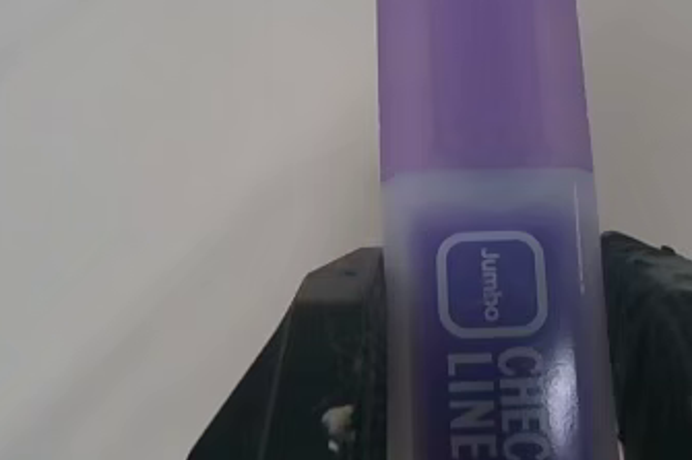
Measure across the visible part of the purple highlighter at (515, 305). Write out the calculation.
True size ≈ 2.3 cm
Opposite edges: (391, 307), (602, 305)
Apparent size = √((602 − 391)² + (307 − 305)²) = 211 px
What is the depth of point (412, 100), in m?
0.096
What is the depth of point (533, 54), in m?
0.096
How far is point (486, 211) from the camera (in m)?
0.089
